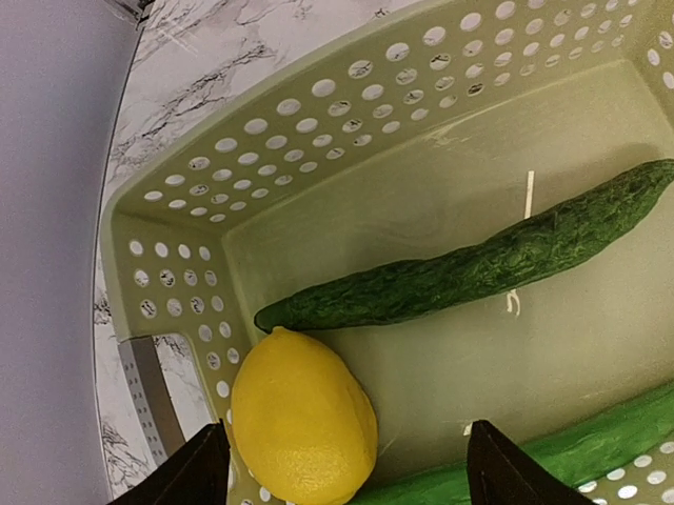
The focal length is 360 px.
In relation to the dark green cucumber, is the yellow lemon right or left in the image?
left
To reach the dark green cucumber, which vertical direction in the picture must the yellow lemon travel?
up
